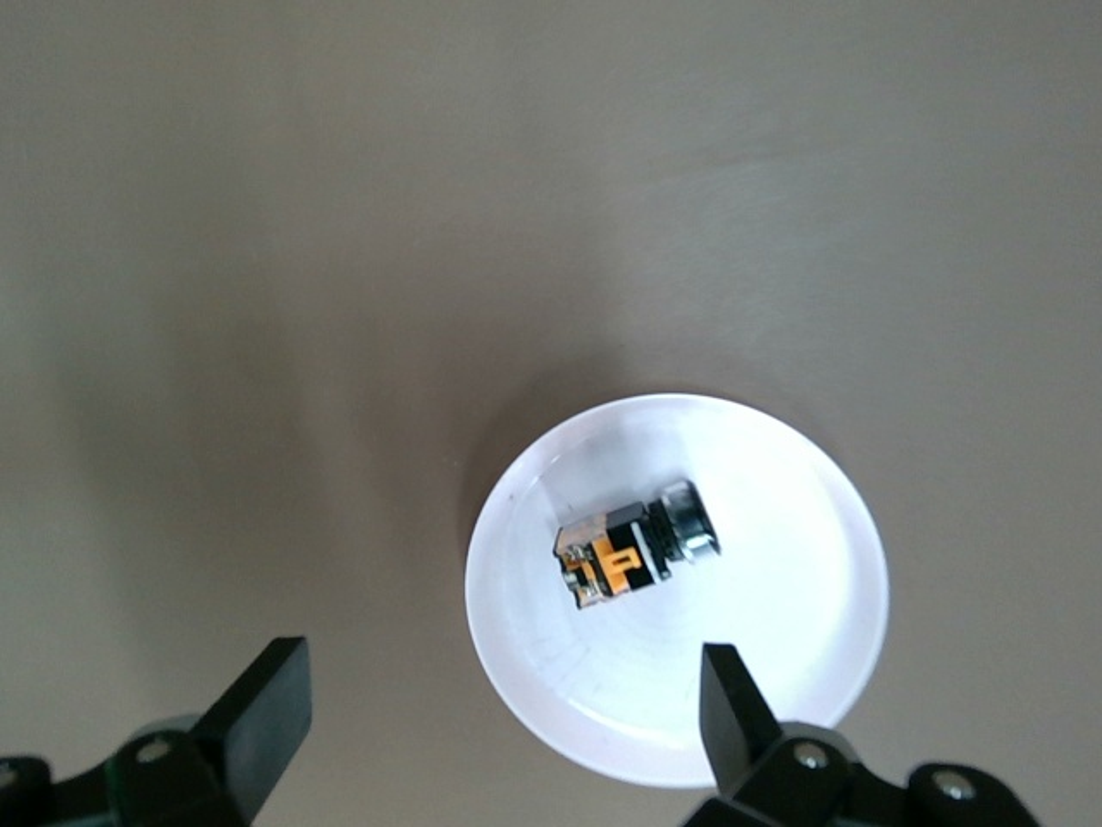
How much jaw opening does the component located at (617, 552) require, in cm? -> 3.3
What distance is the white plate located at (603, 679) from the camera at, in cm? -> 32.0
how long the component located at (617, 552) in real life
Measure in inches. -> 2.6
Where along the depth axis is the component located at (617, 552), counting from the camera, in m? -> 0.276
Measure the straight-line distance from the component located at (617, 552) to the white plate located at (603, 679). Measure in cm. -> 8.3
